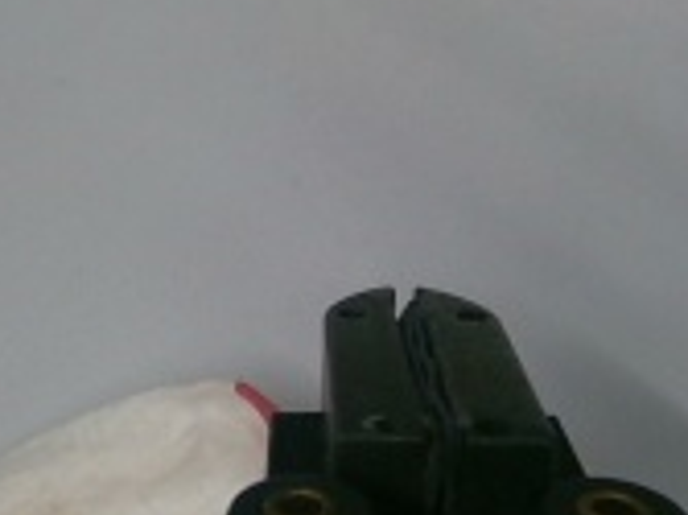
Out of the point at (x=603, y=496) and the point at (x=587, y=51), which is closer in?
Going with the point at (x=603, y=496).

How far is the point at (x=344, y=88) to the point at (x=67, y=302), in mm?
Looks like 67 millimetres.

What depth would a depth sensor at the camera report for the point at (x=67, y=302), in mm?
The camera is 162 millimetres from the point at (x=67, y=302).

